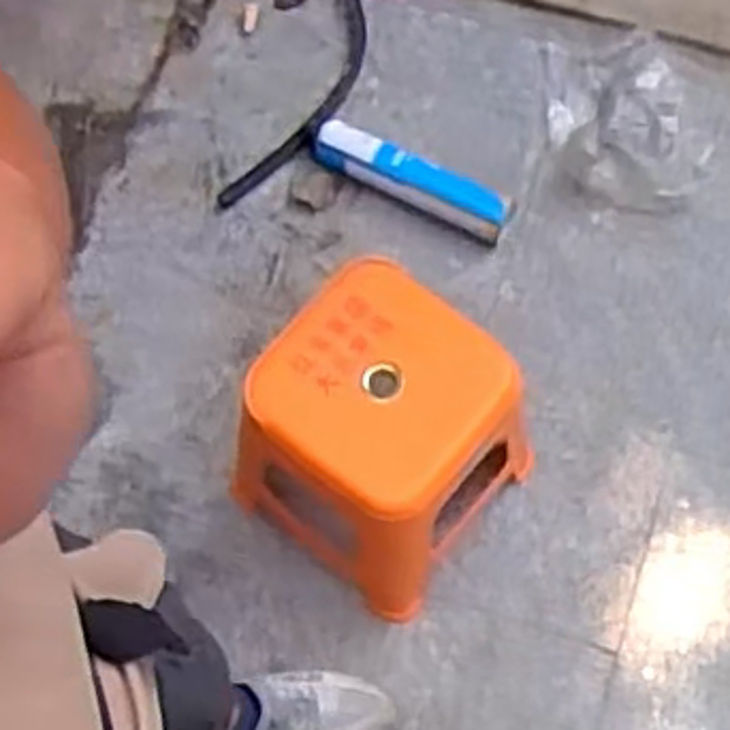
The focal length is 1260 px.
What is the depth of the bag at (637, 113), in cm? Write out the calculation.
Endpoints: (633, 35), (634, 212)
True span ≈ 25.7 cm
Apparent span = √((634 − 633)² + (212 − 35)²) = 177 px
Distance = focal length × true span ÷ apparent span = 1260 × 25.7 ÷ 177 = 182.9 cm
